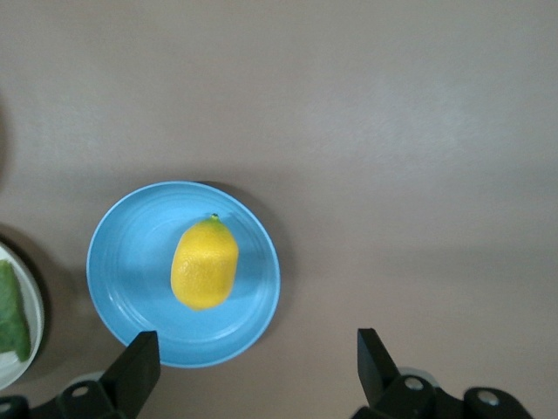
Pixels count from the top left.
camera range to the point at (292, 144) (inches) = 13.5
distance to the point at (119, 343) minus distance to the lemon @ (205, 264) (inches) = 3.3
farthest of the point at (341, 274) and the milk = not found
